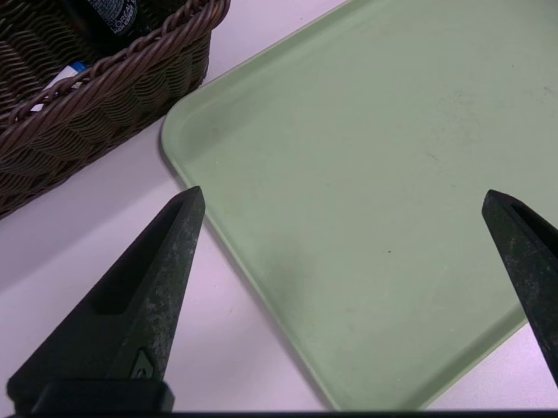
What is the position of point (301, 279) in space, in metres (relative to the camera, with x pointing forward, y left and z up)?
(0.257, -0.016, -0.048)

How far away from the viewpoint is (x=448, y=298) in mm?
242

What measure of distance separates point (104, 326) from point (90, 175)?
25.5 cm

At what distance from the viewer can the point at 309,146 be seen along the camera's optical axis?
0.28 metres

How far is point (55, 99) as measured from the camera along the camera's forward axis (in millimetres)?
198

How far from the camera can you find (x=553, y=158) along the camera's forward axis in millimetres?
260

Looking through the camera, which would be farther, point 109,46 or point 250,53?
point 250,53

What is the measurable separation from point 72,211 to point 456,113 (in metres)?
0.30

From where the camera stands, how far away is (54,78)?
0.940 feet

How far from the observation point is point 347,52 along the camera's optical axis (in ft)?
1.00

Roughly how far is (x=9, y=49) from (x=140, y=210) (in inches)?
6.82

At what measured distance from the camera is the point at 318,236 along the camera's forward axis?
0.26m

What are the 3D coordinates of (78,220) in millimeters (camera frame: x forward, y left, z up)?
(290, 147, -8)

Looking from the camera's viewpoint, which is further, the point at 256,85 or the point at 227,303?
the point at 256,85

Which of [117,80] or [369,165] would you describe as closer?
[117,80]

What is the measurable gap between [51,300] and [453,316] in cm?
27.5

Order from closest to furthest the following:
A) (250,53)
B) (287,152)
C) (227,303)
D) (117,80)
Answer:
1. (117,80)
2. (227,303)
3. (287,152)
4. (250,53)

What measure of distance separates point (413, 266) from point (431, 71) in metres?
0.16

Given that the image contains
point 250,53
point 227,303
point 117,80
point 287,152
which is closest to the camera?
point 117,80

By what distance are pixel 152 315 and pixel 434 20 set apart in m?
0.33

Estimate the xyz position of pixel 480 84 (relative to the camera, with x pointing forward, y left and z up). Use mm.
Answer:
(284, -160, 99)

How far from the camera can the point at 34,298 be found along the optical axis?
0.28 meters

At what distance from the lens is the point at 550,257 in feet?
0.27
